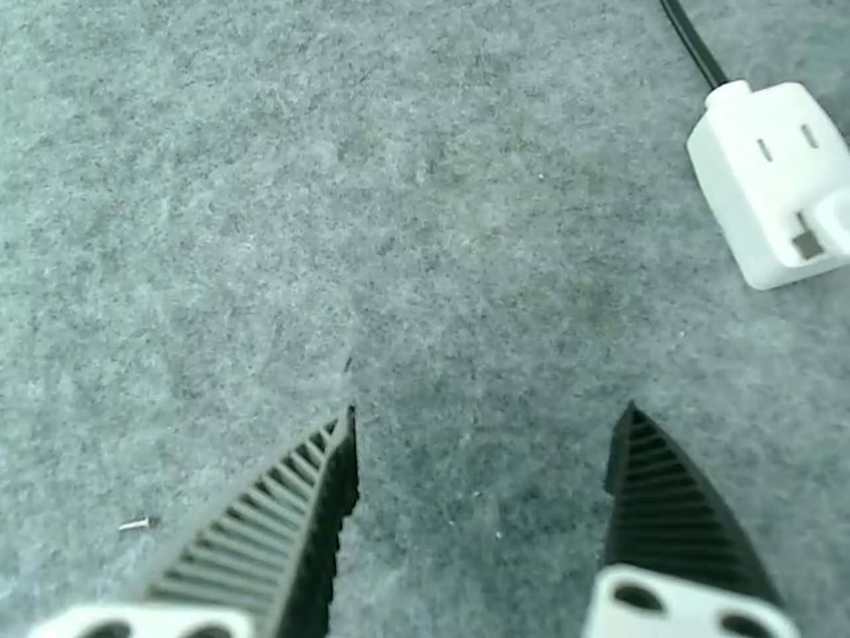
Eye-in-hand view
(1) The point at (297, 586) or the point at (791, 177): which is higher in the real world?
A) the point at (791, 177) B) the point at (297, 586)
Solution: B) the point at (297, 586)
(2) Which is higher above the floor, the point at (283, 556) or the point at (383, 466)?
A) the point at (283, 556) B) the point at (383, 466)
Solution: A) the point at (283, 556)
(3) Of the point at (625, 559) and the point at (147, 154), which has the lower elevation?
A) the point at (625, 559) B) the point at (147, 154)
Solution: B) the point at (147, 154)
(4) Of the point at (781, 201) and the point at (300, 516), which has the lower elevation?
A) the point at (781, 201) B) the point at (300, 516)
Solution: A) the point at (781, 201)
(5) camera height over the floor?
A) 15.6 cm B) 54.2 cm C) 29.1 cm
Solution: A) 15.6 cm
